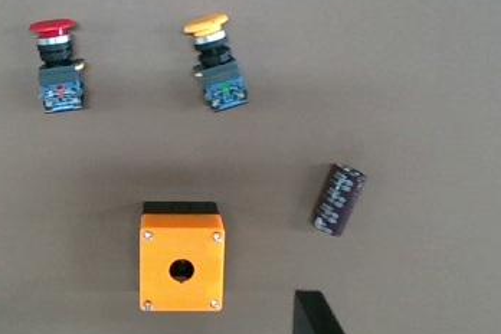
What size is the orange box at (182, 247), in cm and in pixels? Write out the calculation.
True size ≈ 9.5 cm
Opposite edges: (182, 202), (182, 310)
Size in the image = 310 − 202 = 108 px
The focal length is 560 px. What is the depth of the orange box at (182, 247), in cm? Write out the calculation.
Distance = focal length × true size ÷ size in the image = 560 × 9.5 ÷ 108 = 49.3 cm
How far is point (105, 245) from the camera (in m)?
0.54
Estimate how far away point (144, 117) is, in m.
0.52
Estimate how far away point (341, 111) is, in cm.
51.7
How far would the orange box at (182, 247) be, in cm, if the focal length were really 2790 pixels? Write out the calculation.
Distance = focal length × true size ÷ size in the image = 2790 × 9.5 ÷ 108 = 245.4 cm
